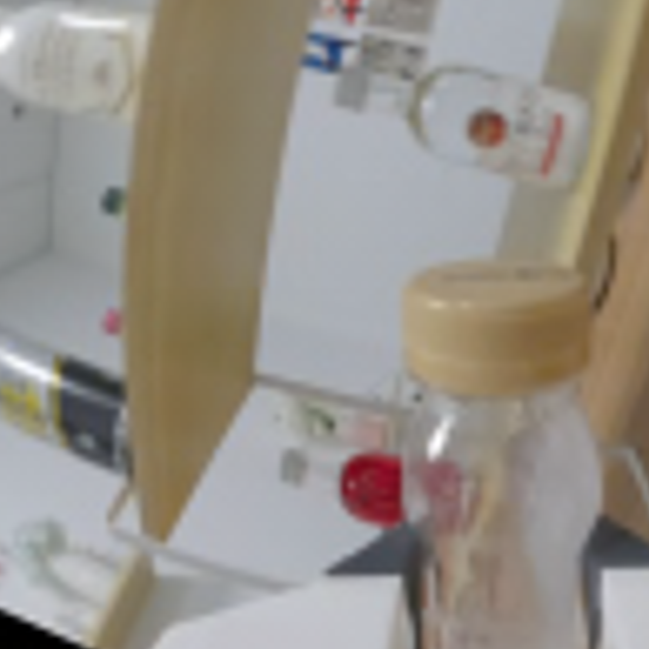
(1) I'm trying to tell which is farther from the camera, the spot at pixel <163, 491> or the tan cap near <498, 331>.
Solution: spot at pixel <163, 491>
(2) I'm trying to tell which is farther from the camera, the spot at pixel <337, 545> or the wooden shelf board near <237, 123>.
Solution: spot at pixel <337, 545>
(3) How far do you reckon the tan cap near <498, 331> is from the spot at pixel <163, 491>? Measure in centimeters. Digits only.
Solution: 26.5
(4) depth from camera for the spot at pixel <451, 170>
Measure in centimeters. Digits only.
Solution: 195.2
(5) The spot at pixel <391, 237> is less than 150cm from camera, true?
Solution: No
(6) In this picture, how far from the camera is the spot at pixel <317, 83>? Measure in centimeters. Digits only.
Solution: 194.2
